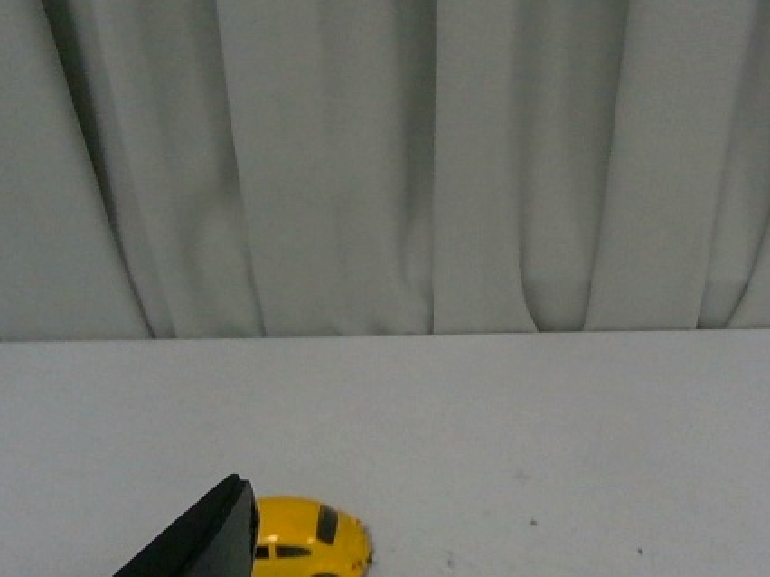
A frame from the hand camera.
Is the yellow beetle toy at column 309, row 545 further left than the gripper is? Yes.
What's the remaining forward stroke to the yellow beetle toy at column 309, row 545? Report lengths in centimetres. 17.2 cm.
